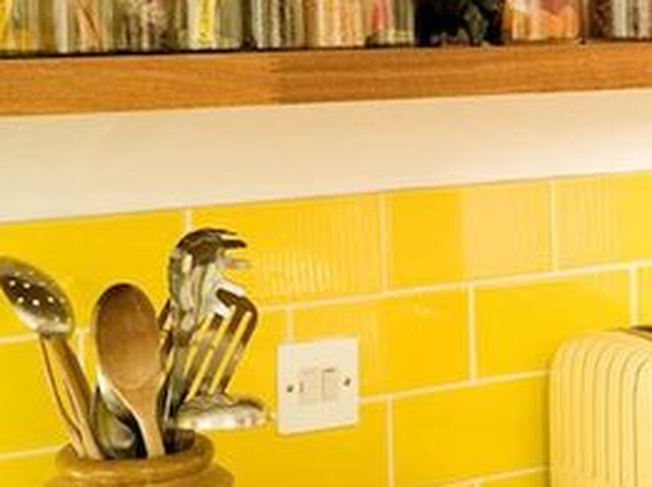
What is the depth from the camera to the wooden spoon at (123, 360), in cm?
146.8
